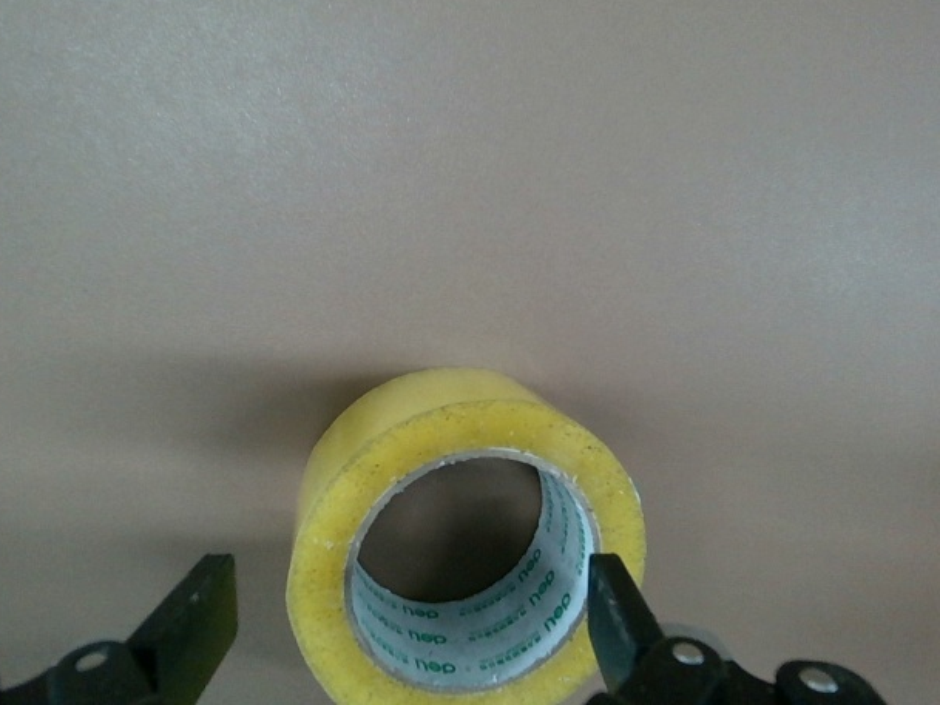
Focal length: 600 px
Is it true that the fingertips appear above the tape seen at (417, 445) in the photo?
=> no
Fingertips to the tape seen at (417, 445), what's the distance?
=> approximately 3.5 centimeters
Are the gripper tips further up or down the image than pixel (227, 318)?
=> down
